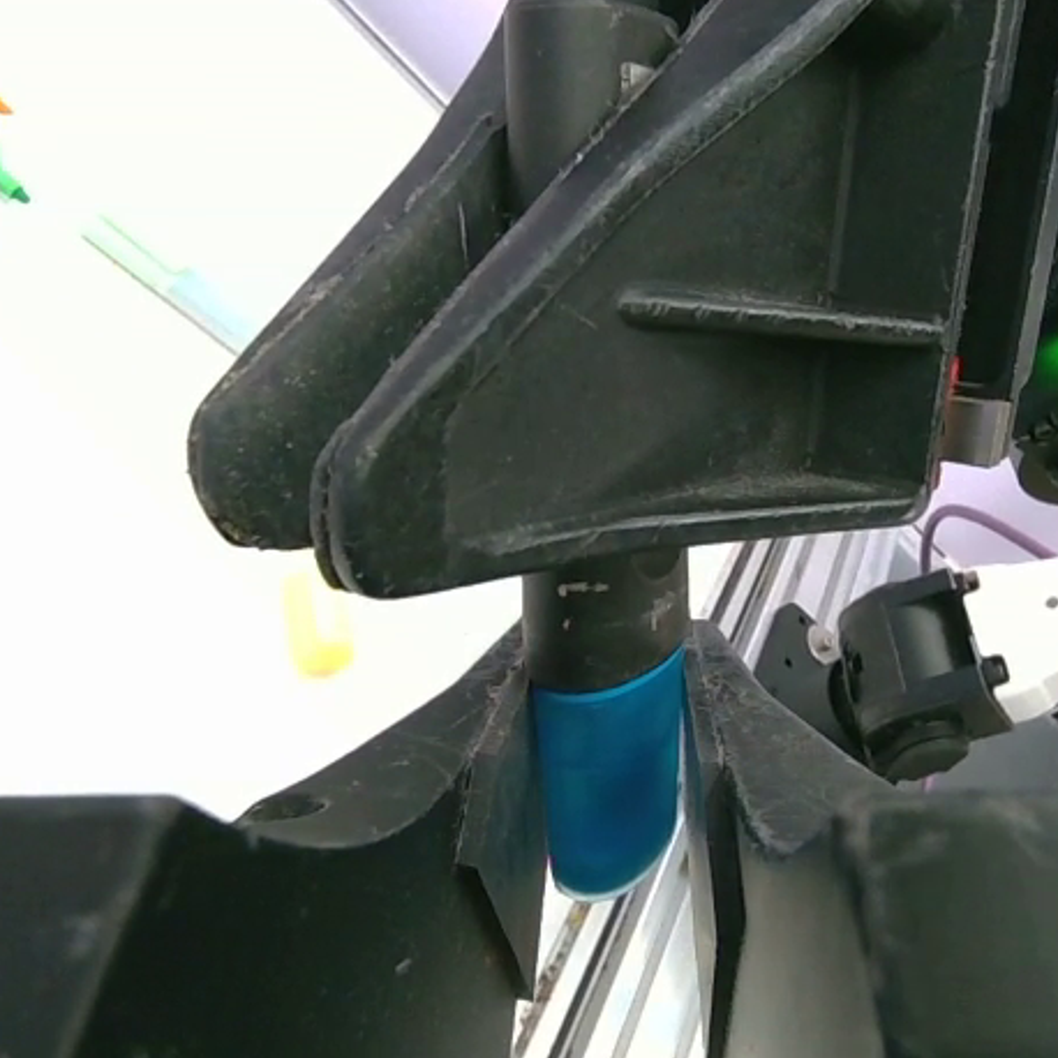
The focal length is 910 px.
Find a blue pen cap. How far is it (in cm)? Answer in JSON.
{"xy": [611, 742], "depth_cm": 10.8}
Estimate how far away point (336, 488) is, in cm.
7.3
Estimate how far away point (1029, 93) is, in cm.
11.6
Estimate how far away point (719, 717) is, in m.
0.099
